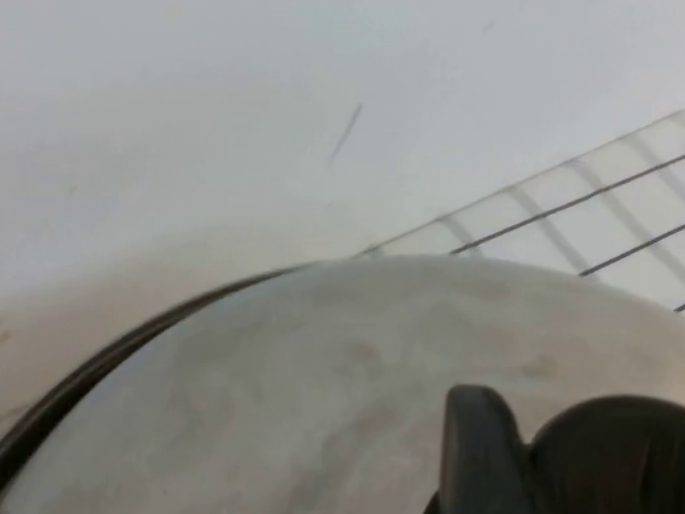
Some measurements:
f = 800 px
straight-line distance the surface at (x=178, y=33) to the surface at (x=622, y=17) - 25.1 cm
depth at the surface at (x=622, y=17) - 40.9 cm
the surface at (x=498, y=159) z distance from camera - 43.3 cm
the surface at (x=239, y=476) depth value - 18.3 cm
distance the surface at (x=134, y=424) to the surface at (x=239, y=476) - 3.3 cm
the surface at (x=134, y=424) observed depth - 19.8 cm
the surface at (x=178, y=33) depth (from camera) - 25.5 cm
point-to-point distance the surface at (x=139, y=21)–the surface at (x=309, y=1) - 6.5 cm
